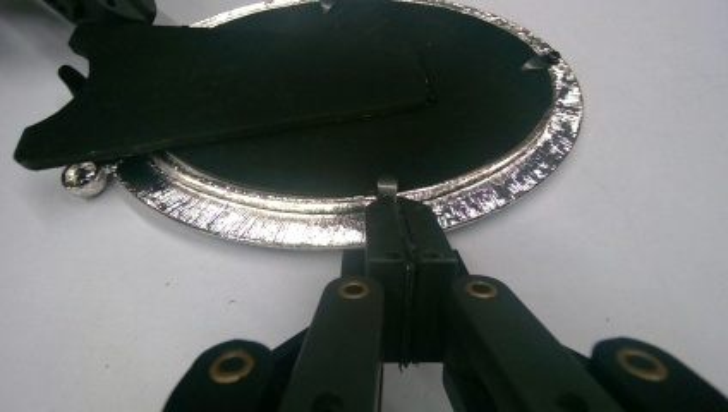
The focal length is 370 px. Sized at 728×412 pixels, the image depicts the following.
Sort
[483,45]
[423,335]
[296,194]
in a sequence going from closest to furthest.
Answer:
1. [423,335]
2. [296,194]
3. [483,45]

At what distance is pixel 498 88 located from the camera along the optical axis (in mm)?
132

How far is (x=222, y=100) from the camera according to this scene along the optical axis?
11.4 cm

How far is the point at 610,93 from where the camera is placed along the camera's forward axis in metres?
0.153

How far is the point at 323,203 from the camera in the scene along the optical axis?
9.6cm

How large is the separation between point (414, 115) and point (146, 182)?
8.1 cm

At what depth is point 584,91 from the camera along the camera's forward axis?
15.3 centimetres

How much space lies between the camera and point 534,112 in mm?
123

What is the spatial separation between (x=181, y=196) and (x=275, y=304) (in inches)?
1.52

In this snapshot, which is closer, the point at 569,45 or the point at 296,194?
the point at 296,194

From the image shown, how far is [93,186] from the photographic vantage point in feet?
0.388

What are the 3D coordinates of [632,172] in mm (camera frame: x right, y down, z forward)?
(96, -12, 132)

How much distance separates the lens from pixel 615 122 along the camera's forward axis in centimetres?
14.5

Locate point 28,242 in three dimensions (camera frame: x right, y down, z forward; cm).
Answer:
(-10.1, 1.1, 11.2)

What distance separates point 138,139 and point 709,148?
0.195m

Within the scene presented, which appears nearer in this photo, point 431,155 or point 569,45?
point 431,155

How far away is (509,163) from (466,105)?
0.029 m

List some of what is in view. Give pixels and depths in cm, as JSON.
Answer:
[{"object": "small shiny metal ball", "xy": [83, 179], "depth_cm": 11.6}]
